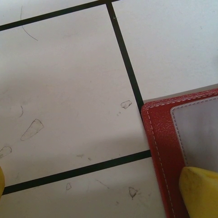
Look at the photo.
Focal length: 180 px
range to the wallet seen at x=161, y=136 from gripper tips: 1.7 inches
